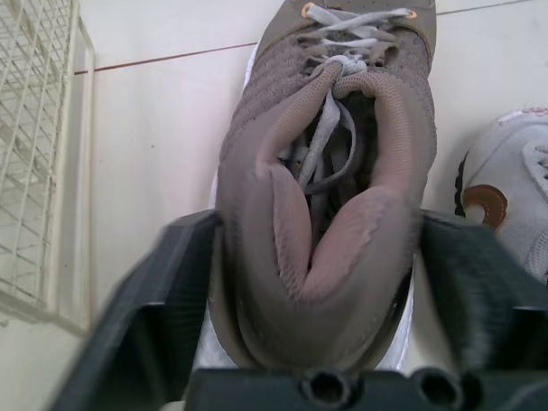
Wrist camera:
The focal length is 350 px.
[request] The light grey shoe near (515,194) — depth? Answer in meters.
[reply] It's 0.14 meters away.
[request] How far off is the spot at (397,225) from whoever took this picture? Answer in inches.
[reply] The depth is 3 inches.
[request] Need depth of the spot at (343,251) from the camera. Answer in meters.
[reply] Somewhere near 0.07 meters.
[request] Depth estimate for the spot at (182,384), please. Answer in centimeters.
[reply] It's roughly 7 centimeters from the lens.
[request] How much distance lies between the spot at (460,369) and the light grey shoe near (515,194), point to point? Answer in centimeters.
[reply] ~11 centimeters
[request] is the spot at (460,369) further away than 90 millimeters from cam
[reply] no
